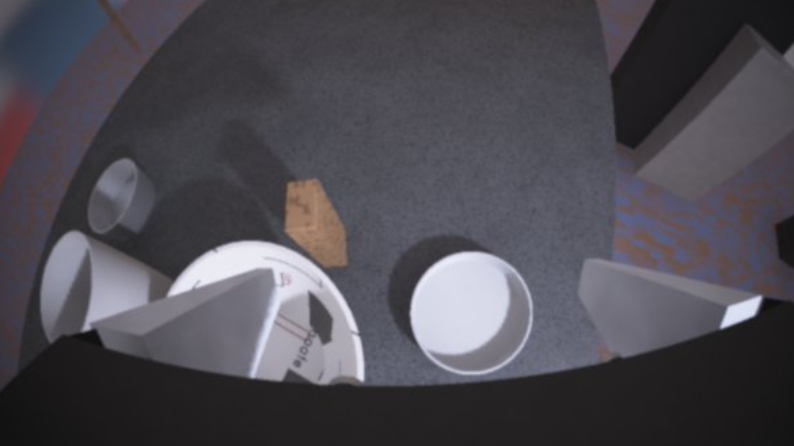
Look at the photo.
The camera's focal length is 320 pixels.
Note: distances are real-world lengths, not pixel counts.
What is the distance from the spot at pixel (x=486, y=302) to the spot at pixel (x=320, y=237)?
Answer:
14.3 cm
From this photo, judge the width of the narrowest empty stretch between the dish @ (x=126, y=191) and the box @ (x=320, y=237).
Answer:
21.4 cm
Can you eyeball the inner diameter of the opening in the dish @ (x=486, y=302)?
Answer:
9.2 cm
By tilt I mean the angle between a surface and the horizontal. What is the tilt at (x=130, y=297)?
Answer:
88 degrees
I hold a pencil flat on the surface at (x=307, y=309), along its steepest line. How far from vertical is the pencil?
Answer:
31 degrees
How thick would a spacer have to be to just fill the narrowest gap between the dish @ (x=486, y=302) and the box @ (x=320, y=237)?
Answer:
6.1 cm
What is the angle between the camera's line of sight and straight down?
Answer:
21 degrees
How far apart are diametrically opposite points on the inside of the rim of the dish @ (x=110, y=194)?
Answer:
8.5 cm
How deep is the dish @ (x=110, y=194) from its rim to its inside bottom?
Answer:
3.5 cm
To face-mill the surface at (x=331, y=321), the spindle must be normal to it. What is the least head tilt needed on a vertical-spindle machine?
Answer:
61 degrees
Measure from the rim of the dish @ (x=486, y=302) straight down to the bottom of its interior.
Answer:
1.7 cm
